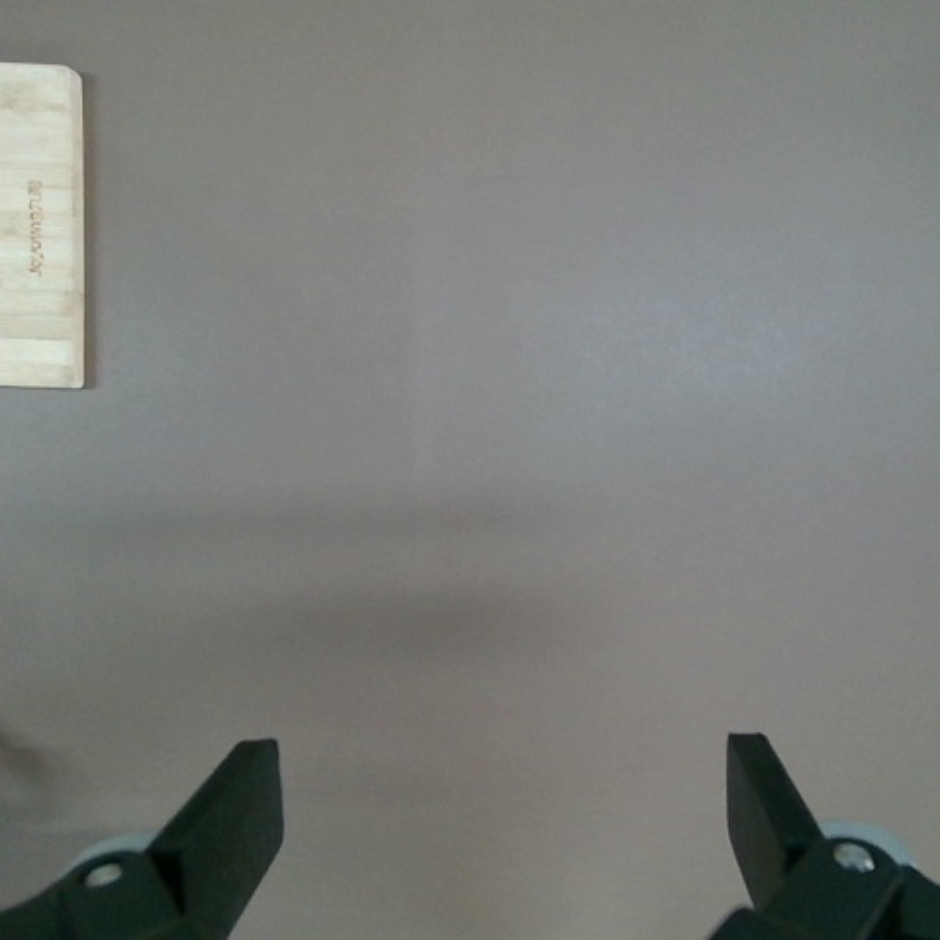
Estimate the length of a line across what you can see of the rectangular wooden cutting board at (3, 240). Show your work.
Physical size ≈ 24.0 cm
Endpoints: (3, 63), (3, 384)
Size in pixels = 384 − 63 = 321 px
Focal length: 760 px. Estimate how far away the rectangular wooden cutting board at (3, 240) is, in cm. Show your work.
Distance from the camera = focal length × physical size ÷ size in pixels = 760 × 24.0 ÷ 321 = 56.8 cm
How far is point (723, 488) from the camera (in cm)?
59.2
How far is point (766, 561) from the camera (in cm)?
59.6
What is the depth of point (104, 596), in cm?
60.5
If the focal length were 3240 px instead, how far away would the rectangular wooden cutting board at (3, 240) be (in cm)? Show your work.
Distance from the camera = focal length × physical size ÷ size in pixels = 3240 × 24.0 ÷ 321 = 242.2 cm
